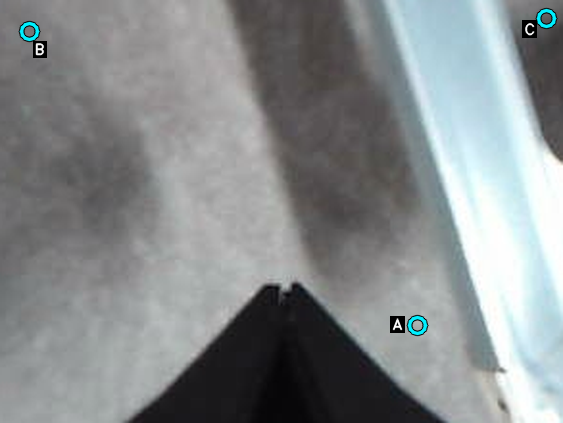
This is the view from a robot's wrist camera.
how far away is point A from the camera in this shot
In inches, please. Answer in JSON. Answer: {"answer_in": 8.2}
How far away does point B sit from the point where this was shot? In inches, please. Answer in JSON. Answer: {"answer_in": 5.7}
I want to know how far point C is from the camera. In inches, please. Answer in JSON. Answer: {"answer_in": 9.7}
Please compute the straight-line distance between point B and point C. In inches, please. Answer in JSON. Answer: {"answer_in": 6.2}
